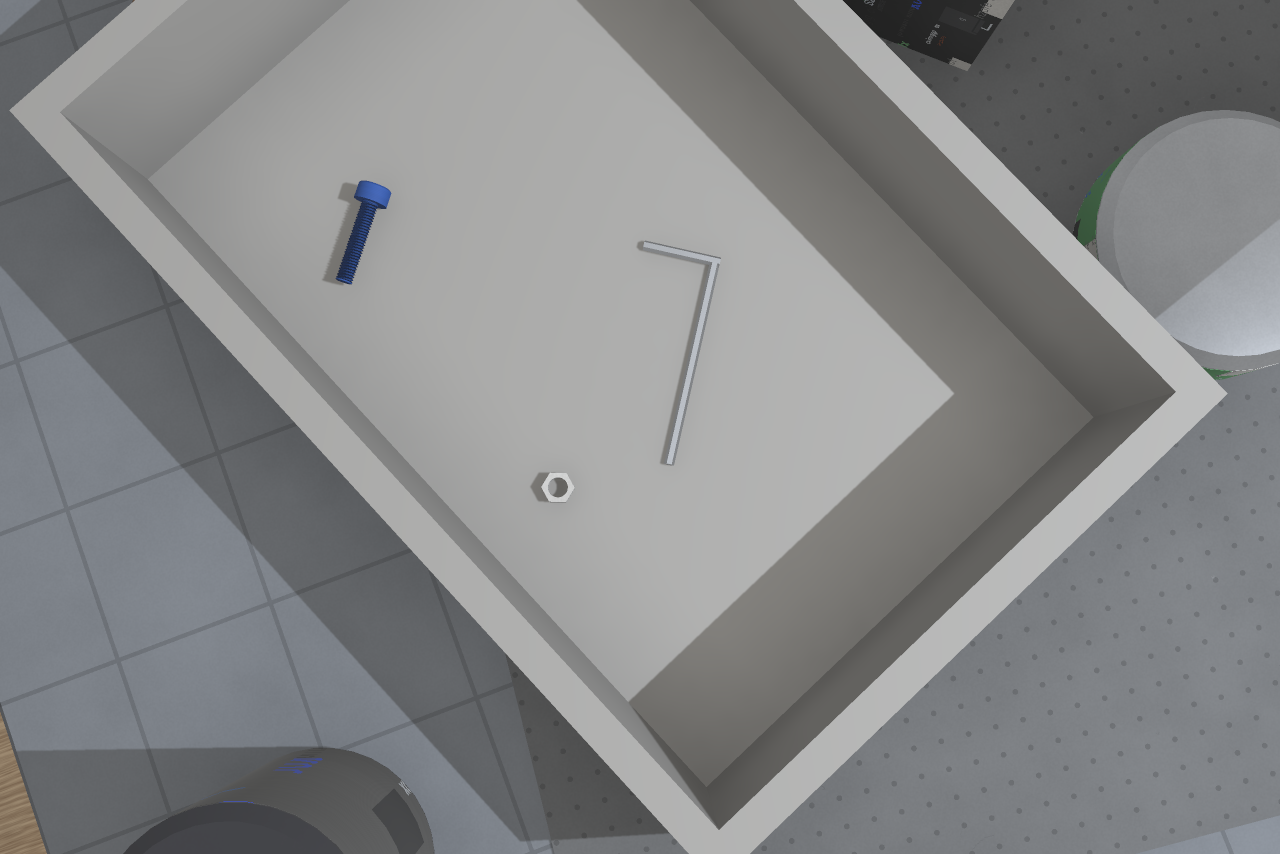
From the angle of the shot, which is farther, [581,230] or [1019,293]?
[581,230]

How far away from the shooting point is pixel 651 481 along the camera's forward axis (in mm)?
464

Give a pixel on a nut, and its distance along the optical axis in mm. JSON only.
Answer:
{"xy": [550, 480], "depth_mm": 459}

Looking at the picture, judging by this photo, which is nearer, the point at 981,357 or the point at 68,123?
the point at 68,123

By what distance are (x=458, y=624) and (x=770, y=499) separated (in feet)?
0.370

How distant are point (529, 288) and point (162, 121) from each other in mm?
130

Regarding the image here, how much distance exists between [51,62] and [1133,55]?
376 millimetres

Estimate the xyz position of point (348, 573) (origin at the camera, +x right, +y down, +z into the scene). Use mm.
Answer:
(-98, 49, 466)

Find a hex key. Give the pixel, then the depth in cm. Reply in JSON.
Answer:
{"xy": [696, 335], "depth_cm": 46.6}

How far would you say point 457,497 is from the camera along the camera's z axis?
464 mm

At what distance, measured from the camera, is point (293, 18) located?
46.1 cm

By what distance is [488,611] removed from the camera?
38.9cm

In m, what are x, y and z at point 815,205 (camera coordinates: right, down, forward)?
(0.060, -0.076, 0.473)

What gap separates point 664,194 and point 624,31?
59 millimetres

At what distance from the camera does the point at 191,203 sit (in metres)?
0.473

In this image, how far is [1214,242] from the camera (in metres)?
0.439

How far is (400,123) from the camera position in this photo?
47.6 centimetres

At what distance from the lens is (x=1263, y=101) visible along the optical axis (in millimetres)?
480

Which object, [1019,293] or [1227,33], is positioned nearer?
[1019,293]
